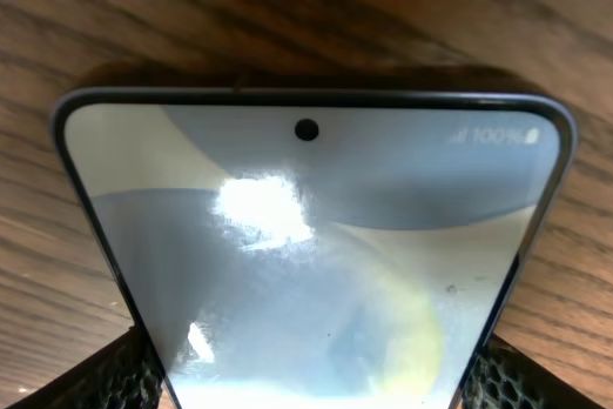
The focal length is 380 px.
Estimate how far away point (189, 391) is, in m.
0.094
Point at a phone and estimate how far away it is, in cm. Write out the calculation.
Pixel: (316, 216)
Edges: (105, 253), (526, 253)
Apparent size = 526 - 105 = 421 px
Real size ≈ 7.5 cm
Depth = focal length * real size / apparent size = 380 * 7.5 / 421 = 6.8 cm
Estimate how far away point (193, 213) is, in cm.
6.3
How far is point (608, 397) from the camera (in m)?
0.118
